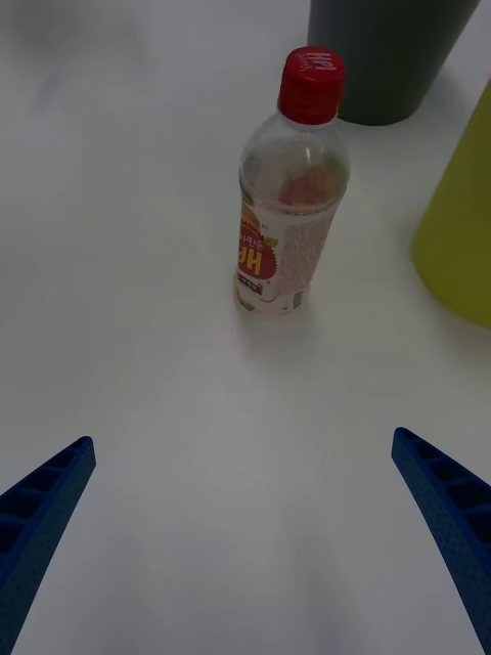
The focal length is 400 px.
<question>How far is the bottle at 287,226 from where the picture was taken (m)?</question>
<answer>0.247 meters</answer>
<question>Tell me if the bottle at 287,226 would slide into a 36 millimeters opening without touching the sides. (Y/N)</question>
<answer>N</answer>
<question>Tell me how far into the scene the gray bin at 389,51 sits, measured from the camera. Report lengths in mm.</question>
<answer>413 millimeters</answer>
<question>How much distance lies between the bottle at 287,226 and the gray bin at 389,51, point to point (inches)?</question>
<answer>12.1 inches</answer>
